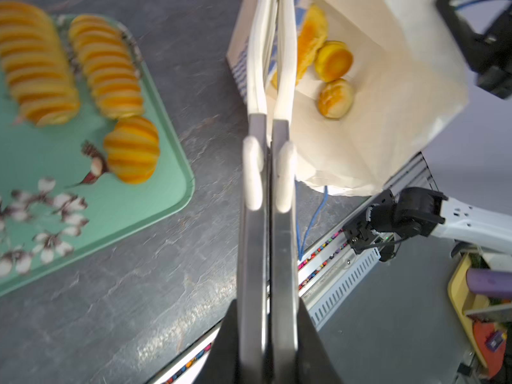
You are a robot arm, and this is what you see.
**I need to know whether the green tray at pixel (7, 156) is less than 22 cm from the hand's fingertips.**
no

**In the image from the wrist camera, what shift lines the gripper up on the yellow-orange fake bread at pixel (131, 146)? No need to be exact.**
The lateral and vertical move bringing the gripper in line with the yellow-orange fake bread at pixel (131, 146) is 17 cm left and 1 cm up.

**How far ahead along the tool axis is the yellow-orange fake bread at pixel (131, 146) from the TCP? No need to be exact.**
The fingertips would draw even with the yellow-orange fake bread at pixel (131, 146) after a forward move of 22 cm.

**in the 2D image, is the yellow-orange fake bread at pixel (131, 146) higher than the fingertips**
Yes.

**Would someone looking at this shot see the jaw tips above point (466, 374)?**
Yes.

